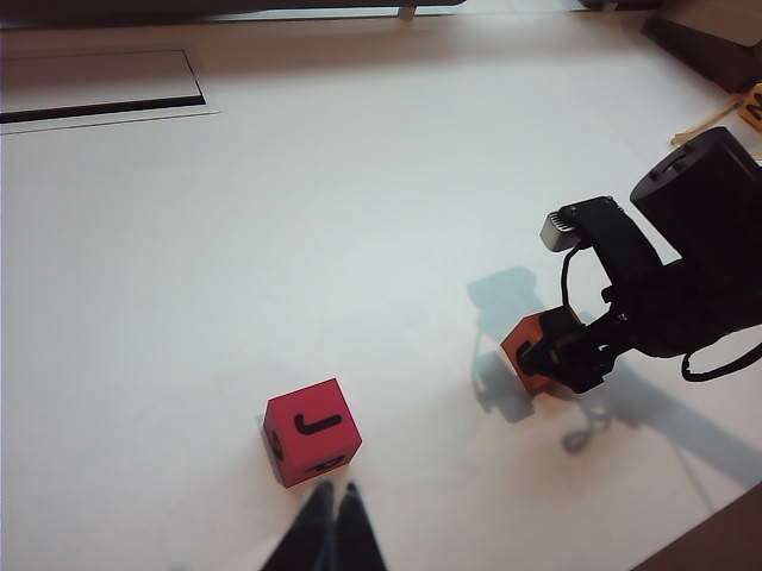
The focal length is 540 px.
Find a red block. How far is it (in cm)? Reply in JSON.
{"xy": [313, 434], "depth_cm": 37.2}
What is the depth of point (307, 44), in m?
0.70
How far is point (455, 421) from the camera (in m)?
0.46
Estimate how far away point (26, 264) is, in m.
0.45
